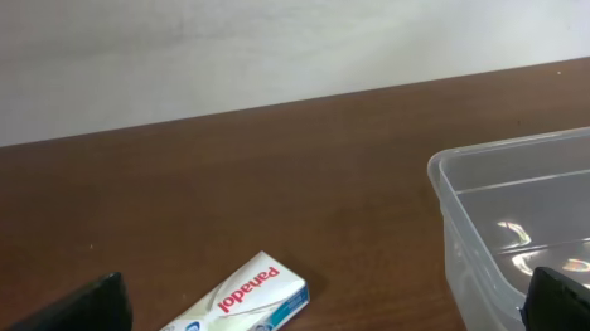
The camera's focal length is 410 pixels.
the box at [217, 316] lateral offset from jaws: Left: 2.9 in.
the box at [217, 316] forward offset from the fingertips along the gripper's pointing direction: 4.5 in.
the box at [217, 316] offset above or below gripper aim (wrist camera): Down: 5.5 in.
